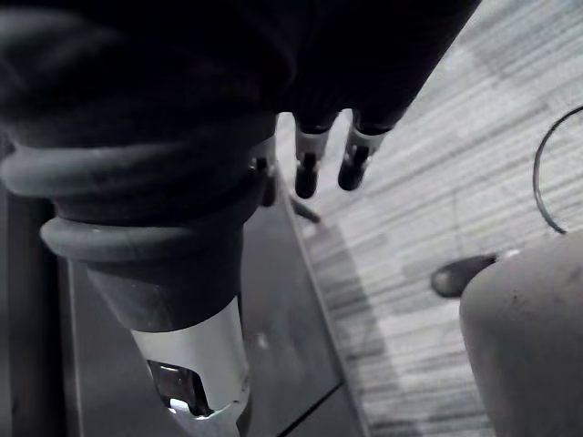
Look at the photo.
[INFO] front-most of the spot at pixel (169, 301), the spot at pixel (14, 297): spot at pixel (169, 301)
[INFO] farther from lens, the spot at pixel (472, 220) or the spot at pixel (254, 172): spot at pixel (472, 220)
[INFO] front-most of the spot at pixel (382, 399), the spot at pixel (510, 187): spot at pixel (510, 187)
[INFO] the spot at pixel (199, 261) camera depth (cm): 6.2
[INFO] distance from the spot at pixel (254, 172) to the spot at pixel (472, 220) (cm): 60.3
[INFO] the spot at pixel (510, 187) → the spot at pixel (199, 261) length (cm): 63.7
